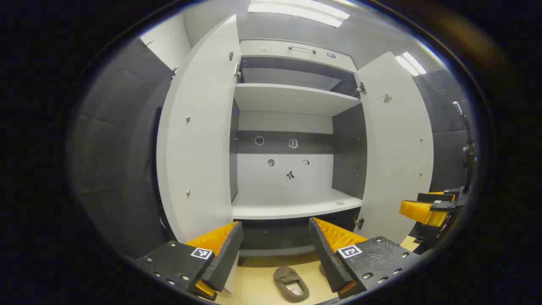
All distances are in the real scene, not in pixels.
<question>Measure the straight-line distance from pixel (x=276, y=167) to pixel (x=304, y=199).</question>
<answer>About 0.200 metres.</answer>
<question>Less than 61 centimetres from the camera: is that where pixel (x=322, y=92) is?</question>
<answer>Yes.</answer>
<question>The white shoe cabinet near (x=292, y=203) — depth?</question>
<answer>About 0.433 metres.</answer>
